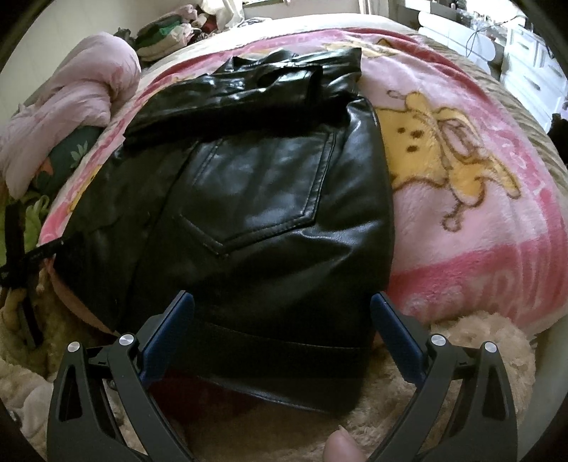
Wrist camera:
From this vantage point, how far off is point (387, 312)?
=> 8.8 centimeters
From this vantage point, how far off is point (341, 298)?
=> 11.2 centimeters
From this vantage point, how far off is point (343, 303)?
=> 11.1 centimeters
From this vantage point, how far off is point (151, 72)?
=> 96.5 centimeters
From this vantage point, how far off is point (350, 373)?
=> 10.1 centimeters
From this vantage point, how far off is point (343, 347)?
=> 10.6 centimeters
